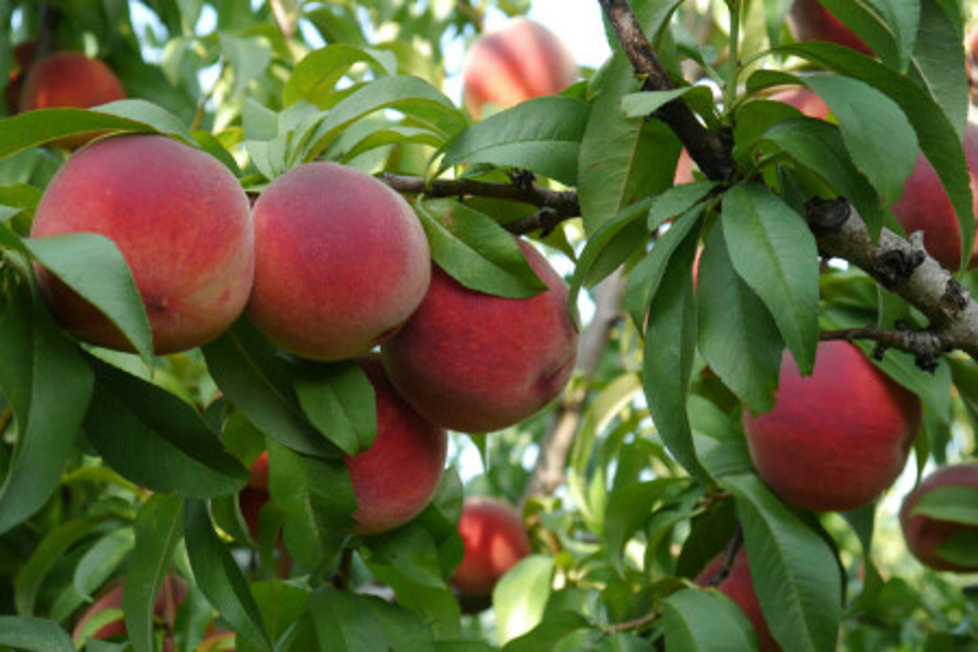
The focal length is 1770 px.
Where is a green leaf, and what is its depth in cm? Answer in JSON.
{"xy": [672, 357], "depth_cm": 63.5}
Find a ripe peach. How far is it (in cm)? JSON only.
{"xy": [155, 237], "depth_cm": 56.5}
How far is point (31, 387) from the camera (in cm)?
55.3
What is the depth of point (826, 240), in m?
0.648
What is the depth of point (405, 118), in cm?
69.3
